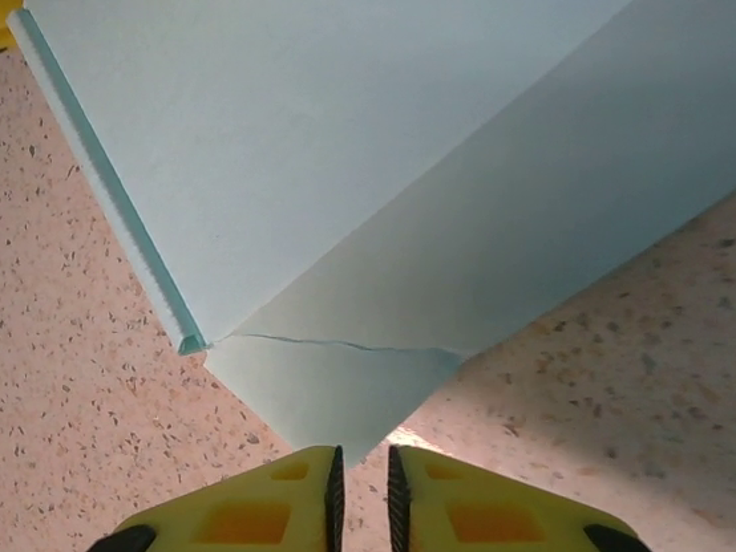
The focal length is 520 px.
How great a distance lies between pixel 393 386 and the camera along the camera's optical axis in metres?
0.121

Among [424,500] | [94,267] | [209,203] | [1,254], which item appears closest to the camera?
[424,500]

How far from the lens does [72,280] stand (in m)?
0.190

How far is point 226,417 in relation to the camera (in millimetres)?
160

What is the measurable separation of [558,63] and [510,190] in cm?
2.4

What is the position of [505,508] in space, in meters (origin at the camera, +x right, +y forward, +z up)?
(0.018, 0.069, -0.031)

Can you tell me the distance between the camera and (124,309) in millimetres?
178

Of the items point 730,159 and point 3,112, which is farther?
point 3,112

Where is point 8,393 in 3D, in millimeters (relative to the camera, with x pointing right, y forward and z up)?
(-152, 214, -50)

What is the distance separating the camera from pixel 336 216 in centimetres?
10.5

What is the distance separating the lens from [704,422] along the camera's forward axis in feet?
0.341

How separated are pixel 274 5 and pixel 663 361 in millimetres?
107

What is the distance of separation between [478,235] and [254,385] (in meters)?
0.062

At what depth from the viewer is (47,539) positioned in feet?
0.682

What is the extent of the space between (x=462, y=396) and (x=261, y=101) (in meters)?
0.081

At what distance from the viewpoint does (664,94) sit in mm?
93

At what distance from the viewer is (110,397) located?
0.605 ft

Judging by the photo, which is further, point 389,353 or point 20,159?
point 20,159

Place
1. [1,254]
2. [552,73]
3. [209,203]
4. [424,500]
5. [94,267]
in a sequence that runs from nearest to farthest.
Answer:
[424,500] → [552,73] → [209,203] → [94,267] → [1,254]

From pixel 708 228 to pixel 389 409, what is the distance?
0.252ft

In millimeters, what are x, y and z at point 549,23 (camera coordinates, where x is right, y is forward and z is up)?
(31, 90, 44)

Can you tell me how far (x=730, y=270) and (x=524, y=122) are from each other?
49 millimetres

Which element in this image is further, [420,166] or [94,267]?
[94,267]
